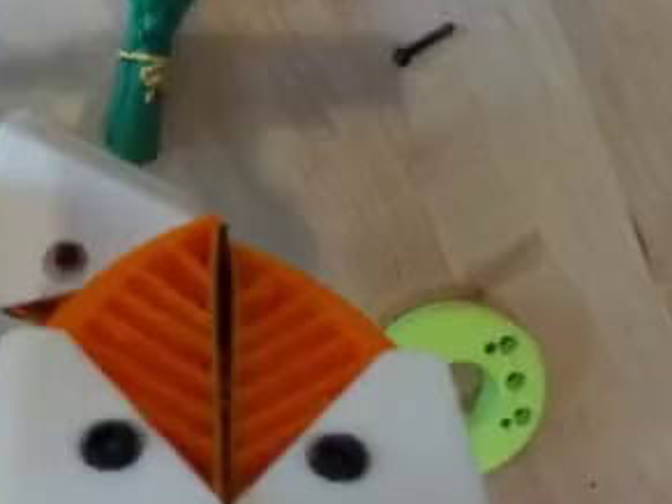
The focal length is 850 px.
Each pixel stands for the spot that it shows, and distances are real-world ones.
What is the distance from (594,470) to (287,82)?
258mm

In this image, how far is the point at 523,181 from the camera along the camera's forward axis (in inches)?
16.64

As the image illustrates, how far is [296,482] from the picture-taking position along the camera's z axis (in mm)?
120

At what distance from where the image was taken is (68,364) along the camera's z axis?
0.427 ft

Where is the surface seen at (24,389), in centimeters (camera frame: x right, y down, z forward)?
(-4.8, 2.1, 12.4)

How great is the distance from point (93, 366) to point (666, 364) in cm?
39.0

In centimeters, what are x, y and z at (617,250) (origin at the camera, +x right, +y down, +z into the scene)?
(13.6, -0.1, 44.2)

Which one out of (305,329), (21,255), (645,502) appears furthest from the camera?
(645,502)

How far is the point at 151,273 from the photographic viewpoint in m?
0.156

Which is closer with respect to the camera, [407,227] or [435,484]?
[435,484]

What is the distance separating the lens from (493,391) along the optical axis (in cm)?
42.4

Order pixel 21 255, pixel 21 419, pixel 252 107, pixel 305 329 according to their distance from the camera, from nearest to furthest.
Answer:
1. pixel 21 419
2. pixel 305 329
3. pixel 21 255
4. pixel 252 107

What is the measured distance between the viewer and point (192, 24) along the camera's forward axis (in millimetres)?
372

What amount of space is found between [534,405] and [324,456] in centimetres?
32.2

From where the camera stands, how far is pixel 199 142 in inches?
15.09

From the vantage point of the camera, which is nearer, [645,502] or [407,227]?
[407,227]

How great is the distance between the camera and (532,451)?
455 mm

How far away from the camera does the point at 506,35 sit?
1.332 feet

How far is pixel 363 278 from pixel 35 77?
180 millimetres

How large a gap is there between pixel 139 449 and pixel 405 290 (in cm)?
30.9

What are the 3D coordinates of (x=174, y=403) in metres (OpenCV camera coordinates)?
(-0.025, 0.023, 0.128)

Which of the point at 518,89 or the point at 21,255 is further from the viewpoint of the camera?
the point at 518,89

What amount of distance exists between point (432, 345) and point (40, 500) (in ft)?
1.036
